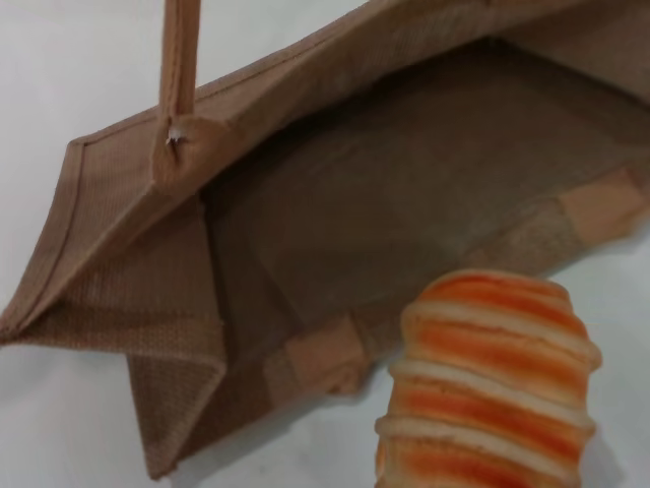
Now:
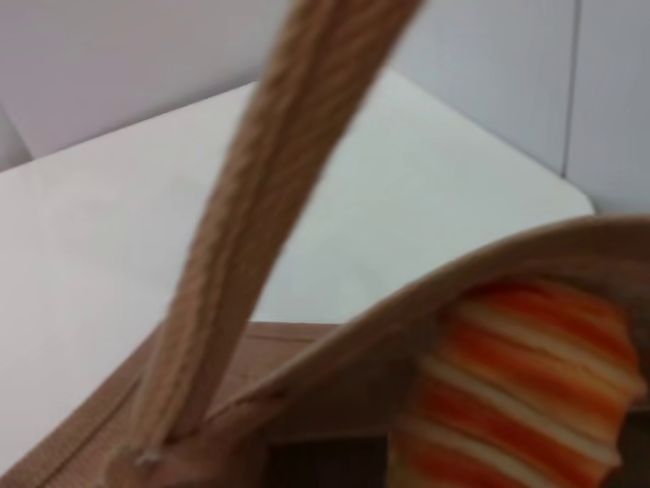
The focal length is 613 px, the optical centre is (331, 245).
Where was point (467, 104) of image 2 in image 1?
out of view
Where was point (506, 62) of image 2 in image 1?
out of view
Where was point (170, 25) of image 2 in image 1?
out of view
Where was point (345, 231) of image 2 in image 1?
out of view
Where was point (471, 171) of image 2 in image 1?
out of view
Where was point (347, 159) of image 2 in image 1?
out of view
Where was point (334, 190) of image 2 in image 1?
out of view
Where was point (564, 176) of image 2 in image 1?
out of view
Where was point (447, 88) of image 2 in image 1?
out of view
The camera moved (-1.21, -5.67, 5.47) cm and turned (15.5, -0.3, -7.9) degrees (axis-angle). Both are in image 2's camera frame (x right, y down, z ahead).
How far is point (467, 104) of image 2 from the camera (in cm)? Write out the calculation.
Same point in image 1: out of view, so can't triangulate
Estimated depth ≈ 57.0 cm
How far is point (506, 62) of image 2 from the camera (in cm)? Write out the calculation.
Same point in image 1: out of view, so can't triangulate
Estimated depth ≈ 49.6 cm
